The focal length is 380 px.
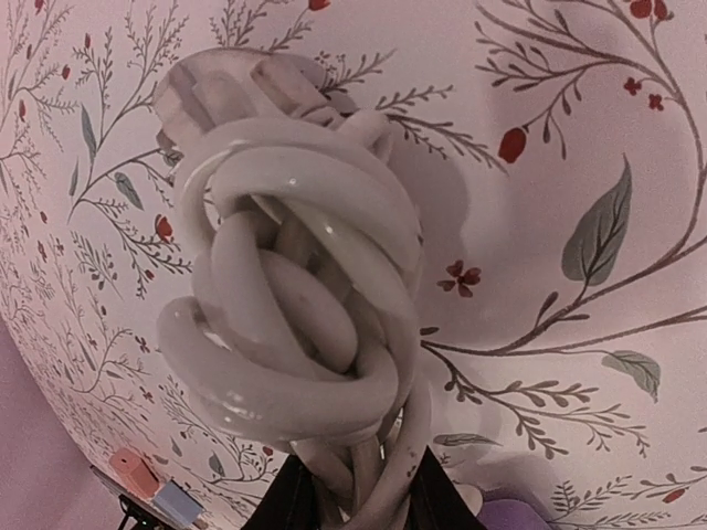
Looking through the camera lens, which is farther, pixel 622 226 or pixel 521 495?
pixel 521 495

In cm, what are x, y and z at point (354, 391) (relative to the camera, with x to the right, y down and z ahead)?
(0.0, 2.3, 6.4)

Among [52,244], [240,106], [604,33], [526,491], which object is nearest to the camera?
[604,33]

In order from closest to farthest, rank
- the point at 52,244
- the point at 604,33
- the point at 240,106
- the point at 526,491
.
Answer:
the point at 604,33 < the point at 240,106 < the point at 526,491 < the point at 52,244

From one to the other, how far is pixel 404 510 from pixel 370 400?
0.110 ft

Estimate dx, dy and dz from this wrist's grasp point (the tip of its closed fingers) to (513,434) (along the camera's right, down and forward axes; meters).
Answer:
(0.052, 0.006, 0.018)

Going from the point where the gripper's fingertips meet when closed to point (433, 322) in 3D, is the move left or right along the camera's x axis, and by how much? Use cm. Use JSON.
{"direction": "right", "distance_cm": 2.2}

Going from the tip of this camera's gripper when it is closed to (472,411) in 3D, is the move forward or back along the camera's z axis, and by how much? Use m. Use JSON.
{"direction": "forward", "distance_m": 0.021}

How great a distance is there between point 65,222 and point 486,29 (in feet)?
0.765

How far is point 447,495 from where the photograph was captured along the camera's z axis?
6.5 centimetres

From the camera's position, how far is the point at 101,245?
168mm

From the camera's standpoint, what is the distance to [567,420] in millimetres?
101

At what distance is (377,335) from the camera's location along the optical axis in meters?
0.077

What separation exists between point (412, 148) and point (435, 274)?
0.112 ft

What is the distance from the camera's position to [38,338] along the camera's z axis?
1.052 feet

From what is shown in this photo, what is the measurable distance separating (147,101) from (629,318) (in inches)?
6.80

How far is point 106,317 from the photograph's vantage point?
0.198 m

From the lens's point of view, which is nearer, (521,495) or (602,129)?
(602,129)

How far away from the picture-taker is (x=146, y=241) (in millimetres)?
148

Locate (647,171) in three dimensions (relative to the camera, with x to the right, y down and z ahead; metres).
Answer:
(0.068, -0.021, 0.068)

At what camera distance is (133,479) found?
28.3 centimetres

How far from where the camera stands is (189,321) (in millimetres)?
64

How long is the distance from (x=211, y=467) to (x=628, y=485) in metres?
0.244

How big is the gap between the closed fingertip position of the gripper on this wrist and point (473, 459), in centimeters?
5.6

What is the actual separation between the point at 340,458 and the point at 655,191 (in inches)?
3.76

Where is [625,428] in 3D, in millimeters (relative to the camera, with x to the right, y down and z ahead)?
(89, 54, 93)
